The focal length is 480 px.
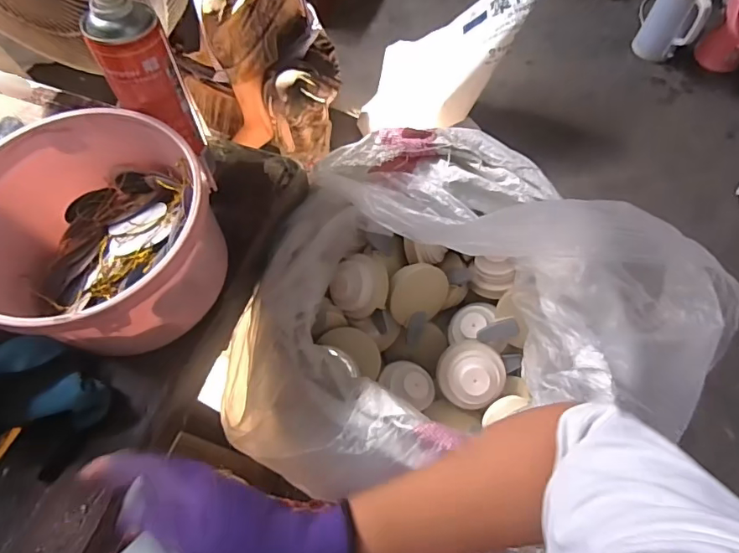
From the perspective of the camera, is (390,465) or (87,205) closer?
(390,465)

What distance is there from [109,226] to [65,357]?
0.450 ft

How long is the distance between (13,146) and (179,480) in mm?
353

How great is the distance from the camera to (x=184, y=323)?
488 millimetres

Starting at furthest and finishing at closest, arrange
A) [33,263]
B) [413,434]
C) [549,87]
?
[549,87] → [33,263] → [413,434]

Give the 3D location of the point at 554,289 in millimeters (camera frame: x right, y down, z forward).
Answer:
(210, 15, 533)

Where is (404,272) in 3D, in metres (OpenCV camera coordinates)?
(0.046, -0.004, 0.612)

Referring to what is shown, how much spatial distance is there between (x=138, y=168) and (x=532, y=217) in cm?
42.1

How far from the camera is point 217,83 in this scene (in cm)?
117.7

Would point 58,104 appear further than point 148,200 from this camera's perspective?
Yes

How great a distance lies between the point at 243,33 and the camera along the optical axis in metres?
1.086

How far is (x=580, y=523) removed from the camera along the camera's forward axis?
0.255 m

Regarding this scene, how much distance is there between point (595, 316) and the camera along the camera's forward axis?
50.9 cm

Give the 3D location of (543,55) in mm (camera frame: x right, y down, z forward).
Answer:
(625, -792, 1708)

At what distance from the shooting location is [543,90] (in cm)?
167.9

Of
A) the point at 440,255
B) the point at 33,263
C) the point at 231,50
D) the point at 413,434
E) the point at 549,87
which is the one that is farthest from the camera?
the point at 549,87

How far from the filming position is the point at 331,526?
30.7cm

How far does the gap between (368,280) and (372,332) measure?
72mm

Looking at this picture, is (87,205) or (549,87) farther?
(549,87)

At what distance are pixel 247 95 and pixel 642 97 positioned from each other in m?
1.364

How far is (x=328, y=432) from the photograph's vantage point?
49.9 cm

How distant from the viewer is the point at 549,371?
0.498 m

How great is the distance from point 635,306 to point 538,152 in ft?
3.650
